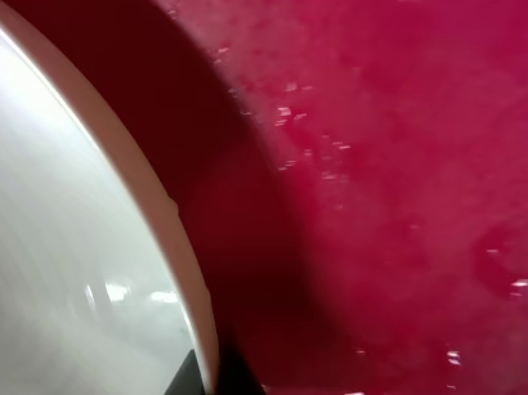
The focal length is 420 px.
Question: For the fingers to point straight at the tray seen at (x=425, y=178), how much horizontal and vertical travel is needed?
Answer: right 3.4 cm, up 4.9 cm

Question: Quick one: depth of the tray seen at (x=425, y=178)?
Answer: 6.6 cm

